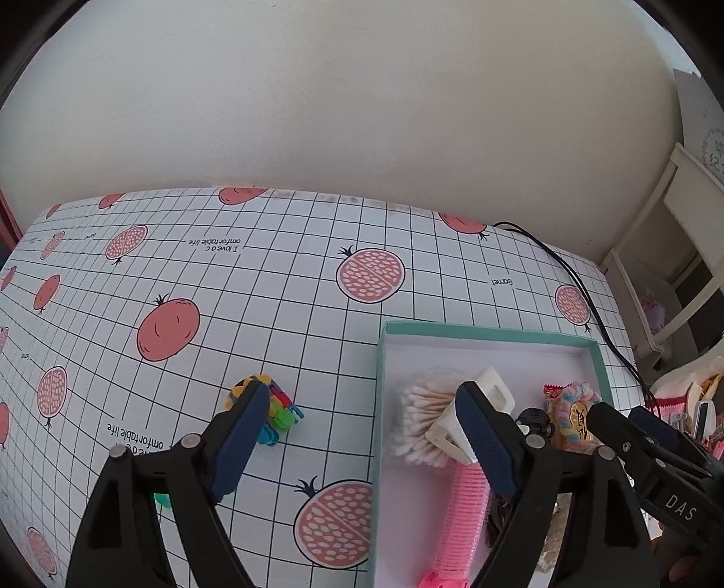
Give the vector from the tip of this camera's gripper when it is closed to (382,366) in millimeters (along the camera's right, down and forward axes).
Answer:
(15, 1, 51)

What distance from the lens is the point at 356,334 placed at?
22.7 cm

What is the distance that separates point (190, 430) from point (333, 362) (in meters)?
0.126

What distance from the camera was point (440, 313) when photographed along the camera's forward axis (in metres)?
0.247

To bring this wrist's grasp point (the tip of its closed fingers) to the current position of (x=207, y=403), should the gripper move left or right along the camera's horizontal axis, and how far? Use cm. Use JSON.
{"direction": "left", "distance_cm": 11.5}

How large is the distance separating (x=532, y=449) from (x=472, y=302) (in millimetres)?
209

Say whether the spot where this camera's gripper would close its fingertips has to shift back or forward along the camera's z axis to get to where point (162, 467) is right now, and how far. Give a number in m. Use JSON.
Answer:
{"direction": "back", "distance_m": 0.076}

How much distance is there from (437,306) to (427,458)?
14.3 centimetres

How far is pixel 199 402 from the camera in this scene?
179mm

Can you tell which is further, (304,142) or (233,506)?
(304,142)

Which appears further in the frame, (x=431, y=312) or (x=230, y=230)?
(x=230, y=230)

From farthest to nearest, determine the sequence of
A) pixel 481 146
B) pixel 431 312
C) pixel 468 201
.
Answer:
pixel 468 201
pixel 481 146
pixel 431 312

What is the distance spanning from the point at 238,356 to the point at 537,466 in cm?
20.7

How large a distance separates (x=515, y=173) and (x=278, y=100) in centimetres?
35.6

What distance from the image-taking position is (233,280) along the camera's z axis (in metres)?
0.244

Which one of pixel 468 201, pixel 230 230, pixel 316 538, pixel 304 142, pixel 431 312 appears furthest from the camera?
pixel 468 201

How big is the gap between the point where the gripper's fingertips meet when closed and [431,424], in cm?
6.3

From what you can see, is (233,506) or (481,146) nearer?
(233,506)

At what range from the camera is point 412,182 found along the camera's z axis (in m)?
0.378

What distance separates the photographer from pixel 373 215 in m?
0.313

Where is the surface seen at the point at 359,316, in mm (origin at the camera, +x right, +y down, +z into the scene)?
(-1, 4, 237)

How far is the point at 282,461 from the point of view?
166 mm

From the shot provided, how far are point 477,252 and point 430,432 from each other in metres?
0.225

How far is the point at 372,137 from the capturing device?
12.91 inches

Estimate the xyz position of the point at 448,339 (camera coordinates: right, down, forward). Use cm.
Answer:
(7.0, 2.3, 21.4)

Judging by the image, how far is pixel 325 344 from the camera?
8.61 inches

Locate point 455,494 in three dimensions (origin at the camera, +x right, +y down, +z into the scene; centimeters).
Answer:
(5.7, 11.0, 13.4)
